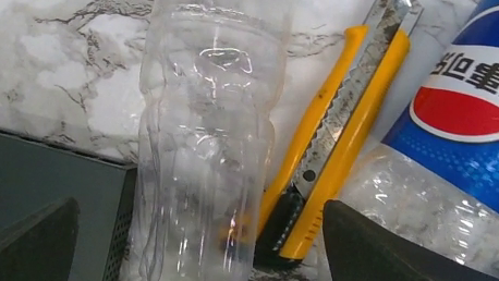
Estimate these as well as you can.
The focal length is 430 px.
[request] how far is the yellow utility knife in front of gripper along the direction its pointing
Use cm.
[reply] about 4.9 cm
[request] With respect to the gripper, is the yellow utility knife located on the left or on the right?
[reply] right
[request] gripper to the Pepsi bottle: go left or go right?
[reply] right
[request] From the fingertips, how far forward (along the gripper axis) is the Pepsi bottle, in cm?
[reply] about 1.1 cm
